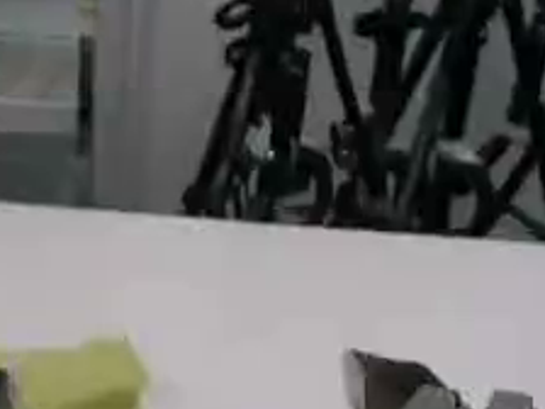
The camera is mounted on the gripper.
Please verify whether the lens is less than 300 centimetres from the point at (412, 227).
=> Yes
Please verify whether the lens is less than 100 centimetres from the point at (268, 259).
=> Yes
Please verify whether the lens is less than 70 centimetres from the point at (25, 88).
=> No
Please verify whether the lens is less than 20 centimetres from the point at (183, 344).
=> No
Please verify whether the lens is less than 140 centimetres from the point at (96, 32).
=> Yes
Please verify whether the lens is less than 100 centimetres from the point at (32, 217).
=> Yes
